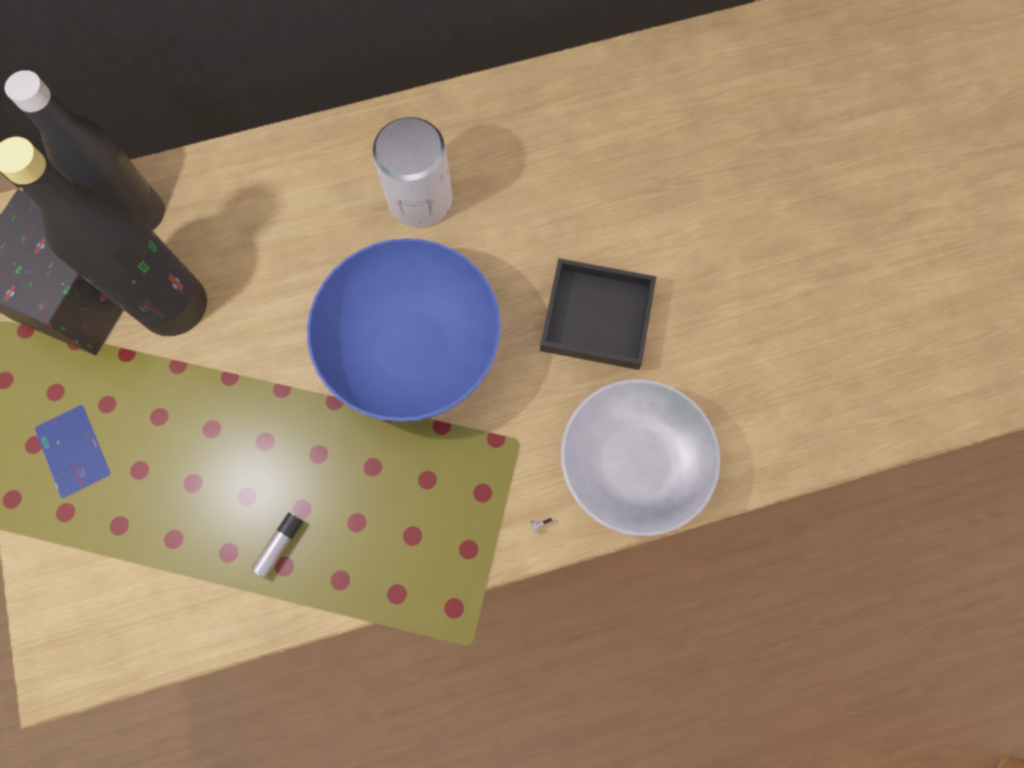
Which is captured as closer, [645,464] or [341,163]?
[645,464]

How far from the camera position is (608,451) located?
2.818ft

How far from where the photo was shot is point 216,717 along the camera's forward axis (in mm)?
1536

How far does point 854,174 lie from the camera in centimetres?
95.2

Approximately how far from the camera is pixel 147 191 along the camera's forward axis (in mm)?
900

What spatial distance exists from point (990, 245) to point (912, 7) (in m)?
0.323

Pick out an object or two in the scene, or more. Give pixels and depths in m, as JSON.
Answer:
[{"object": "bowl", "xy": [403, 329], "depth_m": 0.898}, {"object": "can", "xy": [413, 171], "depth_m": 0.833}]

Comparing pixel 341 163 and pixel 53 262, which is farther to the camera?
pixel 341 163

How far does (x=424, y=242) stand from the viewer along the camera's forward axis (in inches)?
33.85

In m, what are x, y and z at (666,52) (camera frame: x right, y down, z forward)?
(0.187, -0.401, 1.001)

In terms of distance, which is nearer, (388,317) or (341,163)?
(388,317)

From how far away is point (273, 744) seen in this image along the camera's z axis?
1.522m

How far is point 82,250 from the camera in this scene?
0.711 metres

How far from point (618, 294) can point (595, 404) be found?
0.137 meters

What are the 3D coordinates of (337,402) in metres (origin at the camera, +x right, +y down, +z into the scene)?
(-0.185, 0.020, 0.878)

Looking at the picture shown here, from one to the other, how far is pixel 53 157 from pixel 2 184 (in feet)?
4.232

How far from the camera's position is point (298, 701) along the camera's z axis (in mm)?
1543

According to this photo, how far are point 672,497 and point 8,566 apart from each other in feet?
2.210
